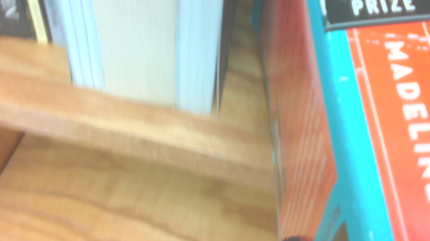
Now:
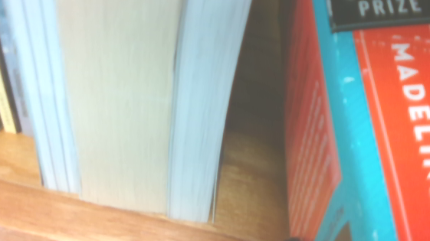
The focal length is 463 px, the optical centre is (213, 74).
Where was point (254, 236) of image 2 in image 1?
[251, 126]
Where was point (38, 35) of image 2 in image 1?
out of view
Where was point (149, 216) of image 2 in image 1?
[161, 108]
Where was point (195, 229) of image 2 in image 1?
[200, 119]
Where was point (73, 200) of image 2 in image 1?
[97, 94]
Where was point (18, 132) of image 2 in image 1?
[49, 41]
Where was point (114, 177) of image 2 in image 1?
[131, 68]
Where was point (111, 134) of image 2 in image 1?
[127, 25]
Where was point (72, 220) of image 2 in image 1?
[96, 108]
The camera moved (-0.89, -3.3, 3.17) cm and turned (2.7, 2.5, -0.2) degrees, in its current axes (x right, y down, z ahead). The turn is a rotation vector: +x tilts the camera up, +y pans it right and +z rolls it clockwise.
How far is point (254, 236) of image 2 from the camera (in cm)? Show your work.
In image 1: (251, 126)
Lens distortion: small
Without the rotation = (251, 126) rotated by (-2.7, -2.5, 0.2) degrees = (231, 148)
Disparity in y = 148 - 236 = -88 px
Pixels from centre = 148 - 74 = 74 px
Depth = (focal length * move down - pixels from centre * move ahead) / disparity = (463 * (-3.3) - 74 * 3.17) / (-88) = (-1527.9 - 234.58) / (-88) = -1762.48 / (-88) = 20.0 cm
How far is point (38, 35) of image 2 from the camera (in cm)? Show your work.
In image 1: out of view, so can't triangulate
Depth: about 14.1 cm
